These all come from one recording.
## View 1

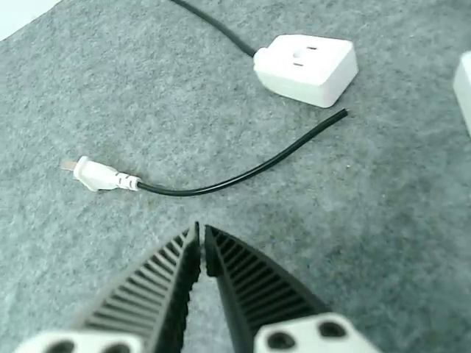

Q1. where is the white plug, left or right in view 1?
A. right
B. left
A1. A.

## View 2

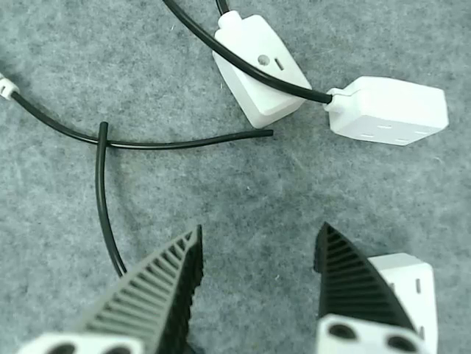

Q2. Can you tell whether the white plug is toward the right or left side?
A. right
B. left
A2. A.

